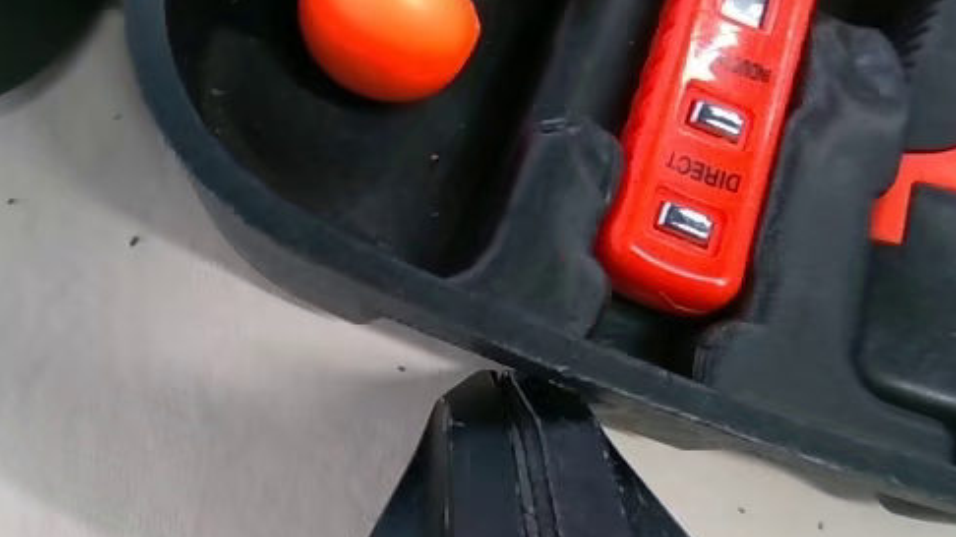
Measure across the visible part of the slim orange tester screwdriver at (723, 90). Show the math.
Physical span: about 2.1 cm
Opposite edges: (641, 70), (788, 107)
Apparent span = sqrt((788 - 641)^2 + (107 - 70)^2) = 152 px
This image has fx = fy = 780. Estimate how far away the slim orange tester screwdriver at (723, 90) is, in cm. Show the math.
Distance from the camera = focal length * physical span / apparent span = 780 * 2.1 / 152 = 10.8 cm
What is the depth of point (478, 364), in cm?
11.1
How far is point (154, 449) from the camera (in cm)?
10.0
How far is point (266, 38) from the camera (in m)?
0.100
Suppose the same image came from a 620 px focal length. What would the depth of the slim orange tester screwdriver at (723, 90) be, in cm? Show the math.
Distance from the camera = focal length * physical span / apparent span = 620 * 2.1 / 152 = 8.6 cm
